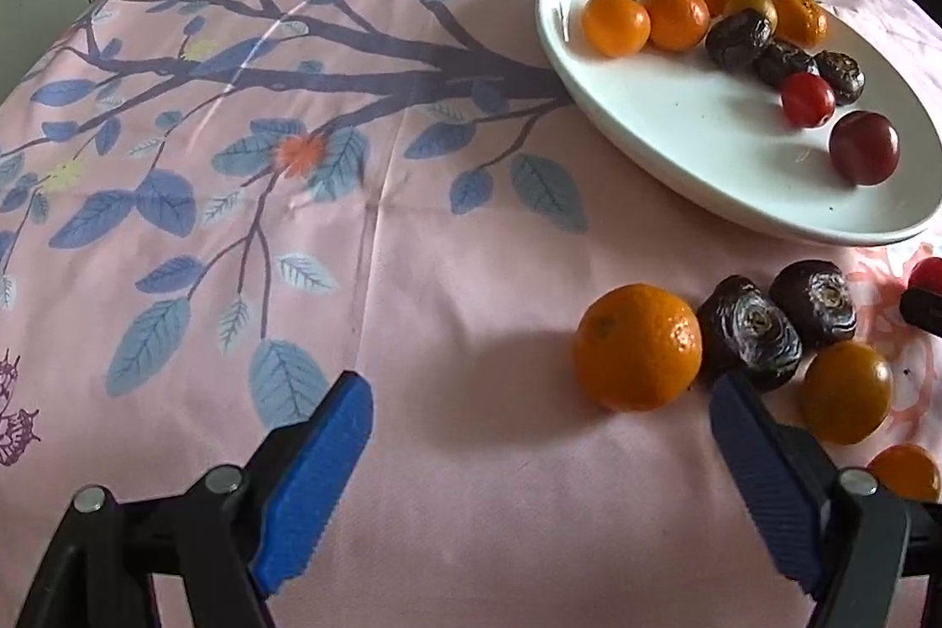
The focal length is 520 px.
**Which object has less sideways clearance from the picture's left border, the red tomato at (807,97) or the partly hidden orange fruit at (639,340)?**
The partly hidden orange fruit.

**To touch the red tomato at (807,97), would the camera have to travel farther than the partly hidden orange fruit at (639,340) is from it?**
Yes.

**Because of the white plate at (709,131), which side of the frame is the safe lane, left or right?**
Left.

